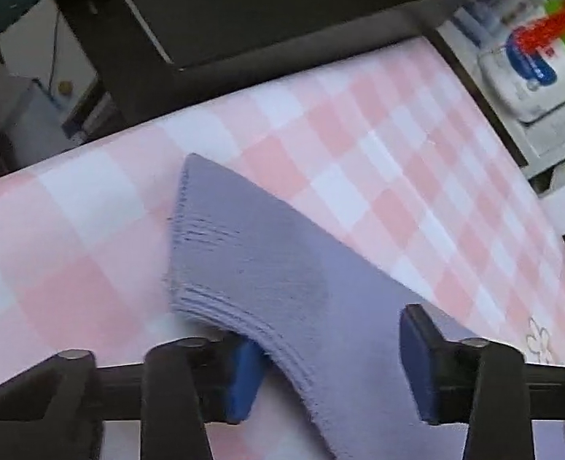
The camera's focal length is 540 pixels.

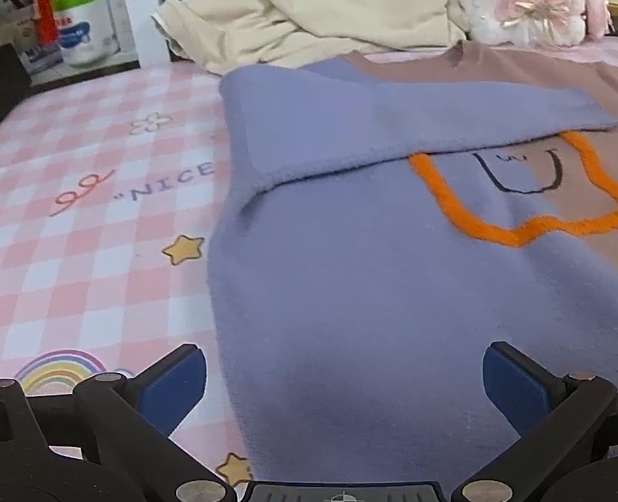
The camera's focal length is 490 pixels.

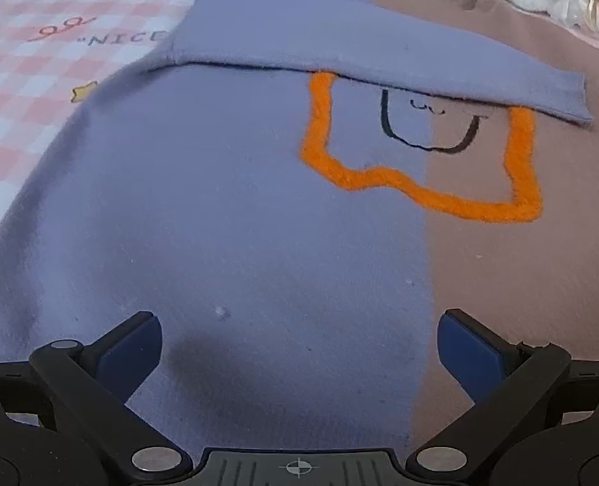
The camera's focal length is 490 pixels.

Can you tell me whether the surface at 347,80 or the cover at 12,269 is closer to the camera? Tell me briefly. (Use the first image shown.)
The cover at 12,269, it seems.
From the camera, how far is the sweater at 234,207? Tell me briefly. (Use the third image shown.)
It's 22.1 centimeters away.
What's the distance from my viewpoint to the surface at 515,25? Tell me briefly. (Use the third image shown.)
That's 36.4 centimeters.
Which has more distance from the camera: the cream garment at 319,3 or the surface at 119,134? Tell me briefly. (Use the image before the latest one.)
It would be the cream garment at 319,3.
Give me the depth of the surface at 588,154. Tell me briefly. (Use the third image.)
26.1 centimeters or so.
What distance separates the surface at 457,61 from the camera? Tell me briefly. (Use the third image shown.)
Roughly 30.6 centimeters.
